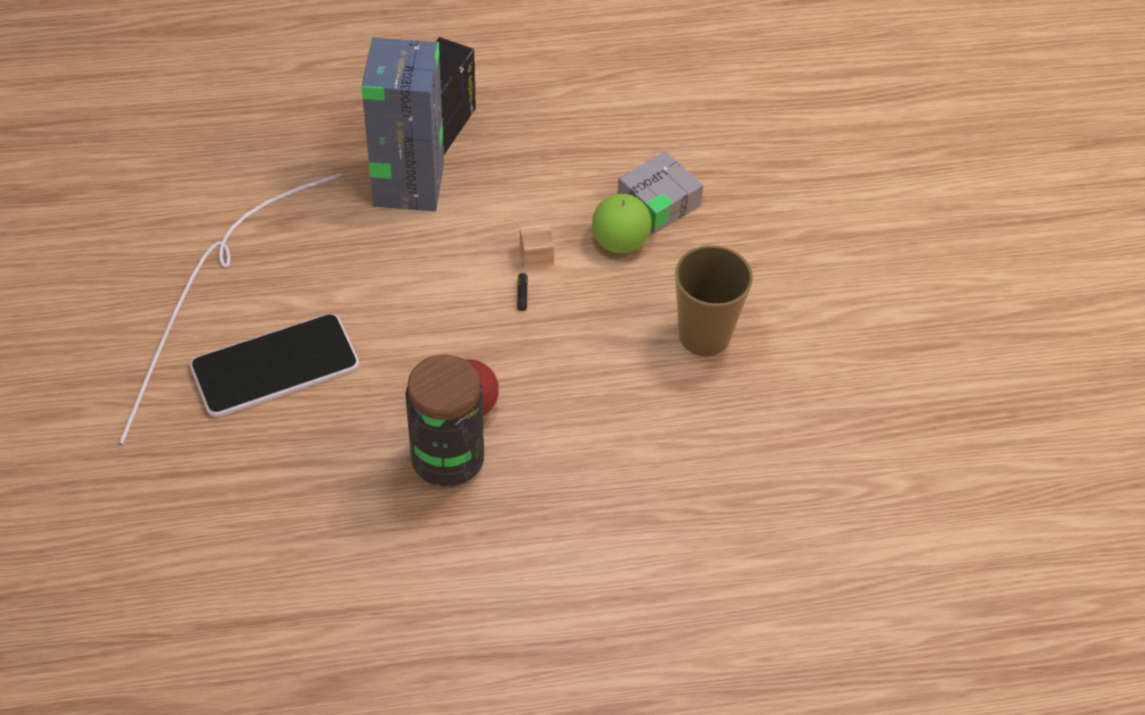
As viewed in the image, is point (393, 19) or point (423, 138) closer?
point (423, 138)

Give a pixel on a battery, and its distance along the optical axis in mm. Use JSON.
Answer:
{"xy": [522, 291], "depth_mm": 1774}

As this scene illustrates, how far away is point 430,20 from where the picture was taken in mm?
2028

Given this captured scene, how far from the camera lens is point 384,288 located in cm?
178.5

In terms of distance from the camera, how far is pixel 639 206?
5.873 ft

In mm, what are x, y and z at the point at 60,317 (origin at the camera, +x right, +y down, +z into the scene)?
(-533, -41, 1749)

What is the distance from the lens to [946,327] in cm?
177.6

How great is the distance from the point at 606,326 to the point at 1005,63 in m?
0.63

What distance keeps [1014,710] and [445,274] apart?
730 millimetres

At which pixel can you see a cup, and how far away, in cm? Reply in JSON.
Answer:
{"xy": [713, 285], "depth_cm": 173.9}

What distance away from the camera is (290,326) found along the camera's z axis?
1.74m

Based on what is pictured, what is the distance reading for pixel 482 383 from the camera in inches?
65.05

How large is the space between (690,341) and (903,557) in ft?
1.02

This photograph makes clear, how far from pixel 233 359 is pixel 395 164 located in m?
0.27

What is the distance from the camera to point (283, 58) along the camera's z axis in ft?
6.50

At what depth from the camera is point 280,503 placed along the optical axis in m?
1.63

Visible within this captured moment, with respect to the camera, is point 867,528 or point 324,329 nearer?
point 867,528

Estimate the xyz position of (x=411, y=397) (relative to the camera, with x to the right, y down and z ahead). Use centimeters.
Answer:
(-14.9, 3.7, 154.6)

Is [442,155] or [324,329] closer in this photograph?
[324,329]
